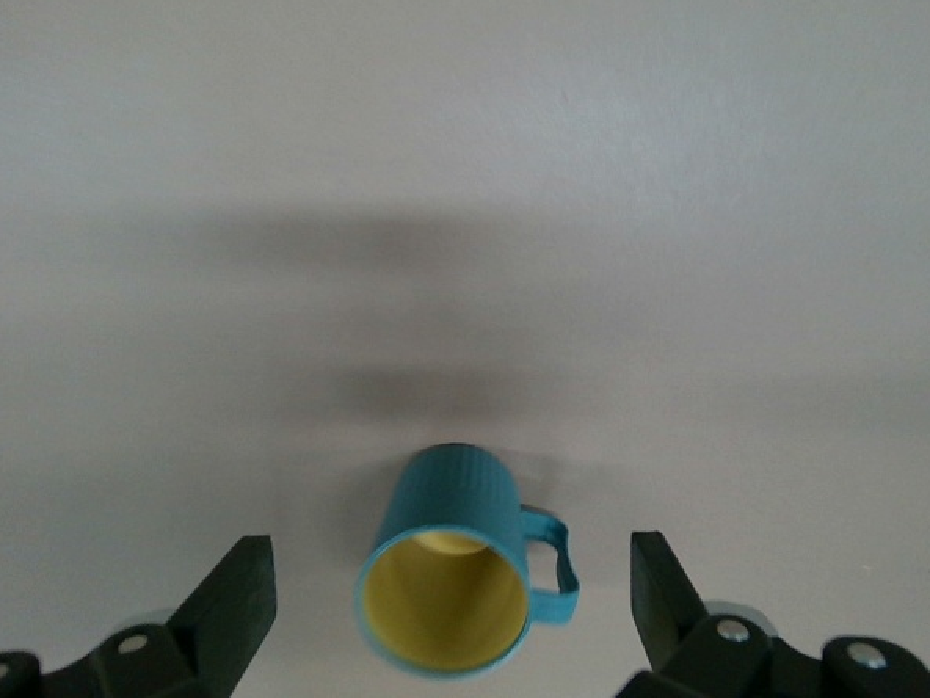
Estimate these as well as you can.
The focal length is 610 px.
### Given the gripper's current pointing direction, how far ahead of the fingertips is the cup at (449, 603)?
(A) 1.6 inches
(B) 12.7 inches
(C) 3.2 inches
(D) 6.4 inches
(D) 6.4 inches

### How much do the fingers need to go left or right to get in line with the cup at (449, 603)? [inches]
0.5 inches to the left

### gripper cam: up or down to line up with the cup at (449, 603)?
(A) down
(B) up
(A) down

